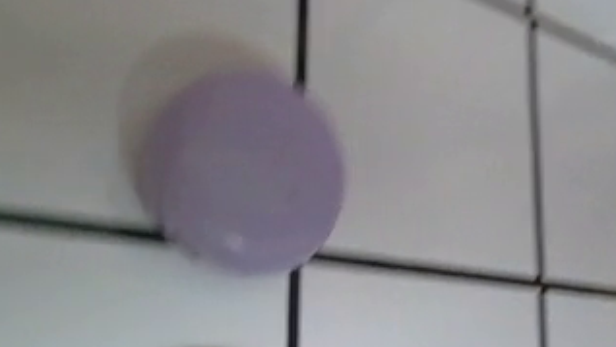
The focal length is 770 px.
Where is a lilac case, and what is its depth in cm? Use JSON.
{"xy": [237, 171], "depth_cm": 17.0}
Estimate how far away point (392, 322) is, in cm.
21.8
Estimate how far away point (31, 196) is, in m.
0.159
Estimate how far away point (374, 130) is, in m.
0.226
